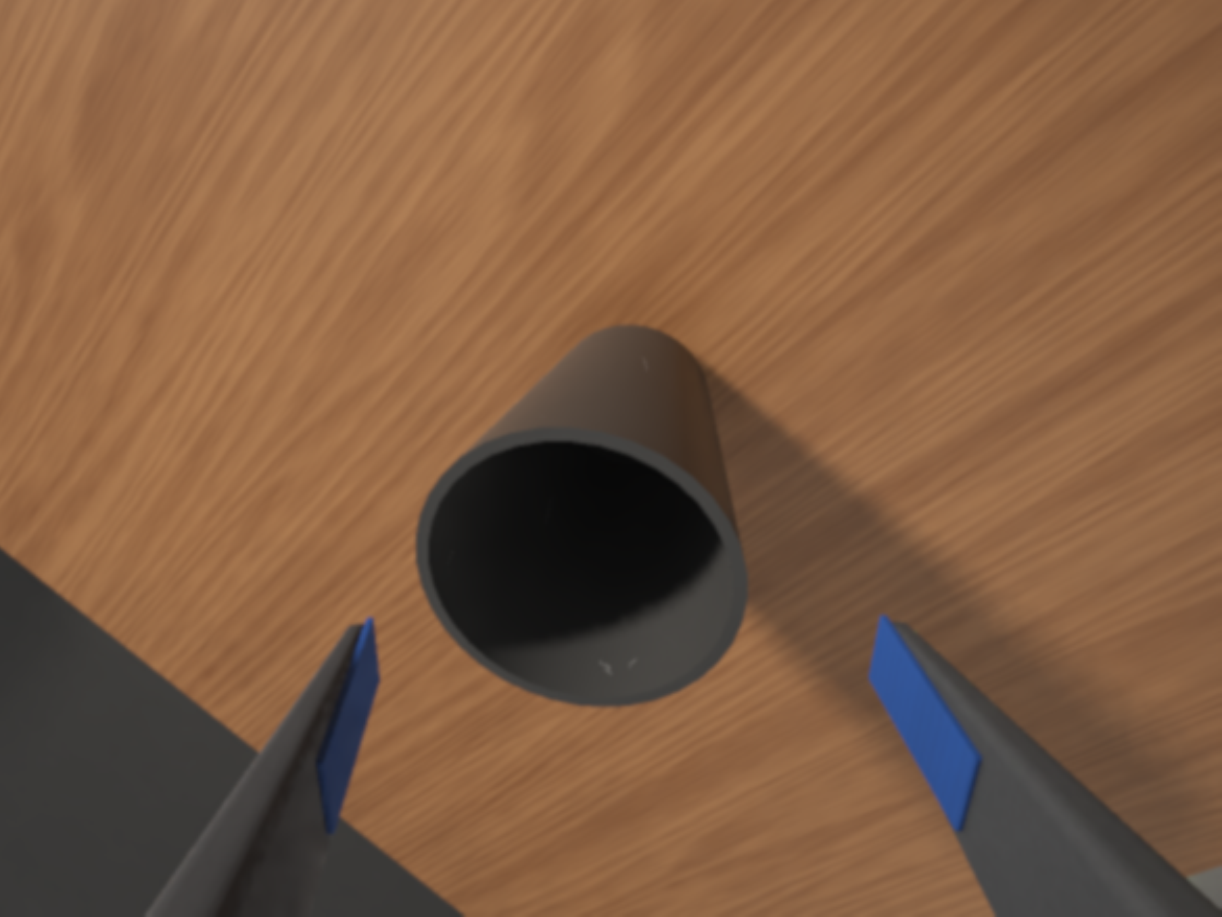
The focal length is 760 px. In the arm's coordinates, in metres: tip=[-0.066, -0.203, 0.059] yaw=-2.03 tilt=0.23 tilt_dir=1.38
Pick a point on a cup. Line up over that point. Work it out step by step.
Cup: pixel (592, 531)
Where the gripper would land: (660, 464)
Gap right in the picture ≈ -0.022 m
Gap up in the picture ≈ -0.057 m
Picture right, in the arm's axes = (cos(yaw), sin(yaw)) = (cos(-2.03), sin(-2.03)) = (-0.443, -0.896)
Picture up, in the arm's axes = (-sin(yaw), cos(yaw)) = (0.896, -0.443)
Move = gap right × picture right + gap up × picture up = -0.022 × (-0.443, -0.896) + (-0.057) × (0.896, -0.443) = (-0.041, 0.045) m
New position = tip + move = (-0.066, -0.203) + (-0.041, 0.045) = (-0.107, -0.158) m
Distance to move = √((-0.041)² + 0.045²) = 0.061 m
Already lined up (within 0.02 m)? 0.061 ≥ 0.02, so no
